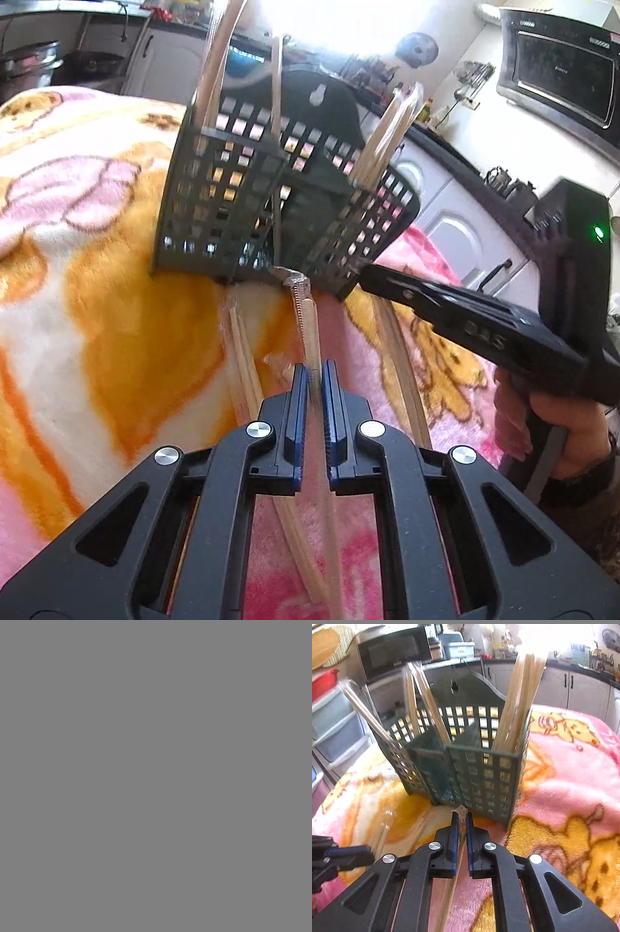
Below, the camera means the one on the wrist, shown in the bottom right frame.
distance from the fleece blanket @ (583, 791) to the spot at (529, 700), in centimetres? 15.8 centimetres
Next: the spot at (391, 723) or the spot at (529, 700), which is closer to the camera? the spot at (529, 700)
Quick one: depth of the spot at (353, 774), in centimetres? 33.2 centimetres
Where along the depth axis is the fleece blanket @ (583, 791), counting from the camera, in centimetres? 17.0 centimetres
depth of the spot at (527, 791)
(Unit: centimetres) 20.0 centimetres
Can you tell me which is farther away, the spot at (505, 789) or the spot at (413, 831)? the spot at (413, 831)
